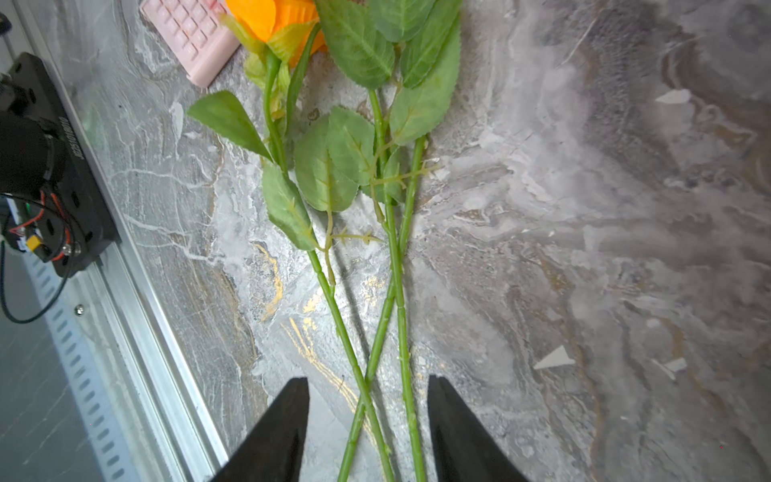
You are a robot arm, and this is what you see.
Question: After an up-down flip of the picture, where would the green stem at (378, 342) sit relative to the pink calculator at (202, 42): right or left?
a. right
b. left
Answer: a. right

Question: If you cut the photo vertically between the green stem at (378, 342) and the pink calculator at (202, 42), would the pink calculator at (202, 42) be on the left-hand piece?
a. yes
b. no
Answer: a. yes

